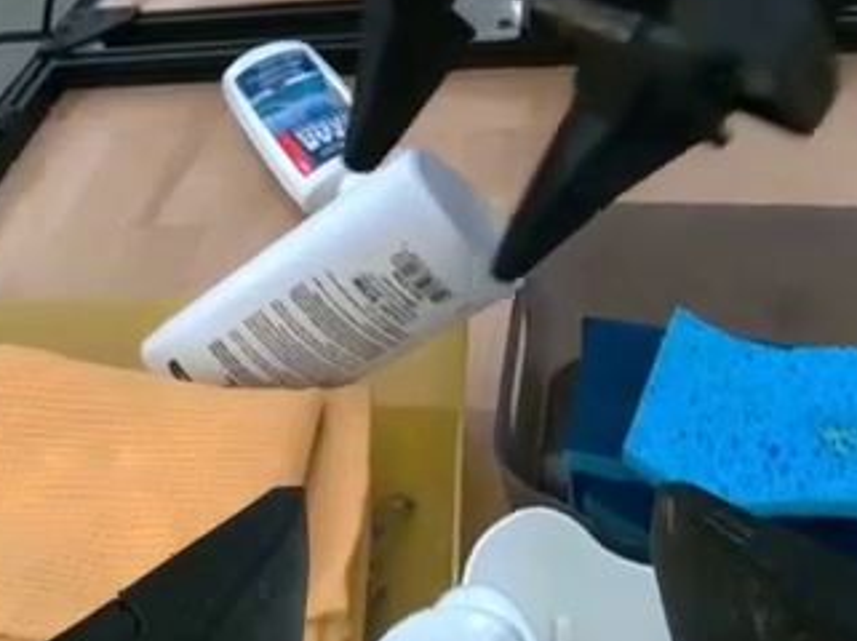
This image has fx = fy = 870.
Q: Need the left-right offset of the white bottle at (321, 276) wrt the fingertips. Answer in m. Roughly is fine. Format: JSON Count right as positive.
A: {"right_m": -0.03}
Q: If the end effector travels 0.3 m straight along where it's pointed, does it stop short of the blue sponge at (823, 428)? Format: JSON
A: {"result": false}
Q: Right or left: which way to slide the gripper toward the blue sponge at (823, 428)? Format: JSON
A: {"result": "right"}
